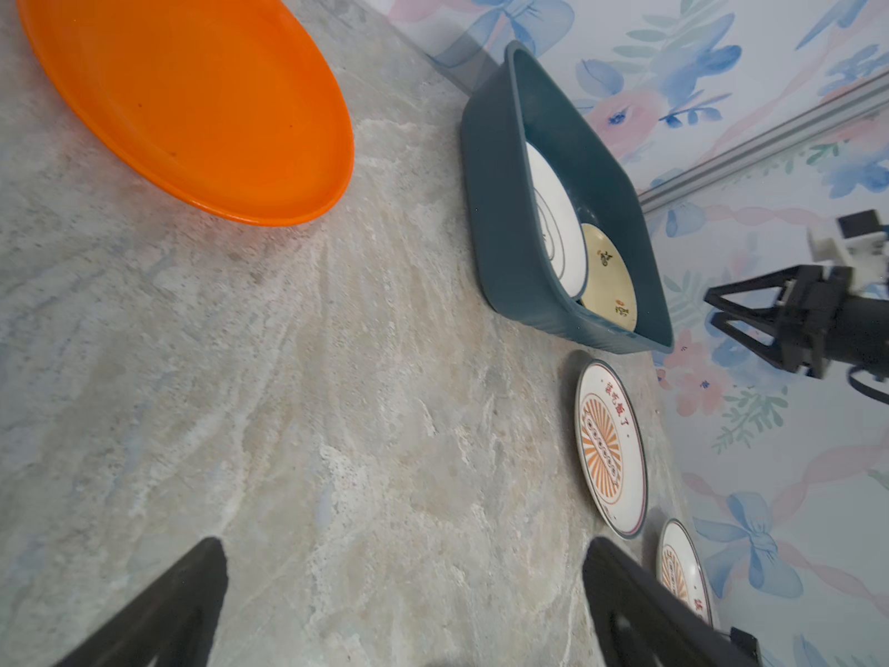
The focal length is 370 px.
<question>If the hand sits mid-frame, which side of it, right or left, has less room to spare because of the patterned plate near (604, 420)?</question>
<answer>right</answer>
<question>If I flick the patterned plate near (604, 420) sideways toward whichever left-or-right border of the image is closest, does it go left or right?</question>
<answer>right</answer>
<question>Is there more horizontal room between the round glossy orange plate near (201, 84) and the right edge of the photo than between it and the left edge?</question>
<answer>yes</answer>
